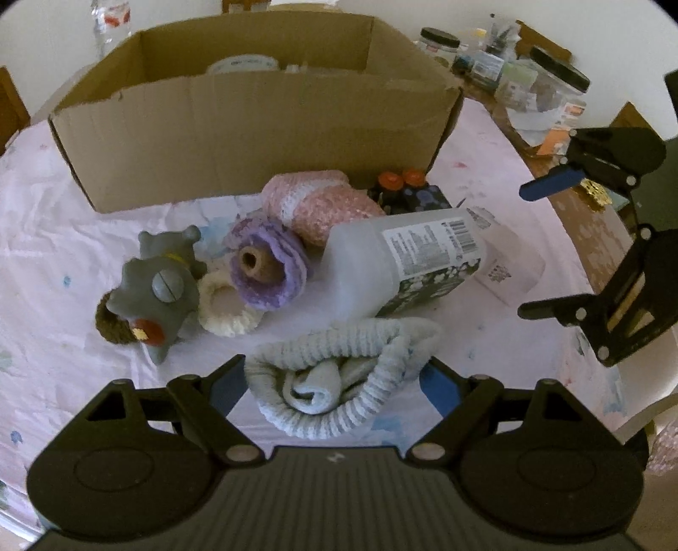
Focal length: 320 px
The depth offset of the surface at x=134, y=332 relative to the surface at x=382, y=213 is -6.2 centimetres.
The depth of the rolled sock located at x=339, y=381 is 12.0 centimetres.
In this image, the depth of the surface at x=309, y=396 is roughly 12.1 centimetres.
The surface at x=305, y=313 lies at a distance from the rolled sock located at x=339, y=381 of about 7.8 centimetres.
